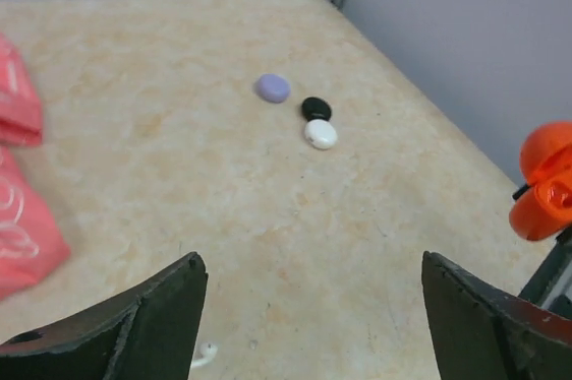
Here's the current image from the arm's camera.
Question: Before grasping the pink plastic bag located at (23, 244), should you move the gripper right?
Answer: no

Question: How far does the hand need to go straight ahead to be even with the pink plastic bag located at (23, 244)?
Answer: roughly 9 cm

